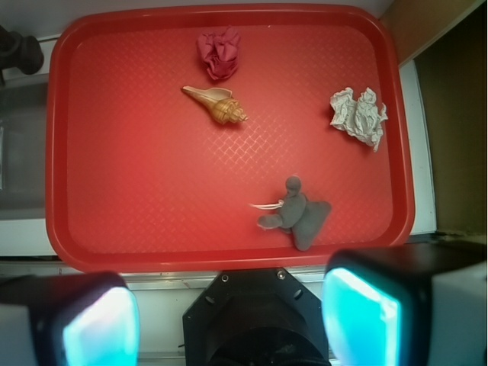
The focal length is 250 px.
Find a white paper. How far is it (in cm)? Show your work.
Position in the image: (358, 116)
Edges: (332, 96), (382, 125)
Apparent span = √((382 - 332)² + (125 - 96)²) = 58 px
Real span ≈ 6.3 cm
Depth = focal length × real span / apparent span = 250 × 6.3 / 58 = 27.2 cm
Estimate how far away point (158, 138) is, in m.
0.29
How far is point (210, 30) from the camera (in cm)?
30.4
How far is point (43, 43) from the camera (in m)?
0.31
